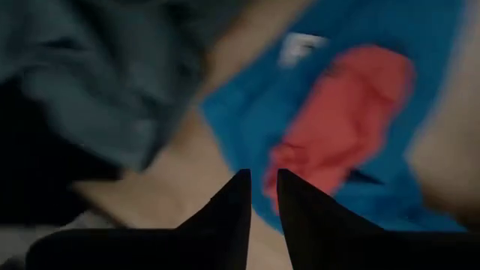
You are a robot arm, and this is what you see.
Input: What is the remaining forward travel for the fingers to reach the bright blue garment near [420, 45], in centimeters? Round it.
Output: 8 cm
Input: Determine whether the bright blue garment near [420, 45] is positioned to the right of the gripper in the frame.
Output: Yes
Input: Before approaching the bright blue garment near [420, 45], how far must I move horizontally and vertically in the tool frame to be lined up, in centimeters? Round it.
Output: 11 cm right; 6 cm up
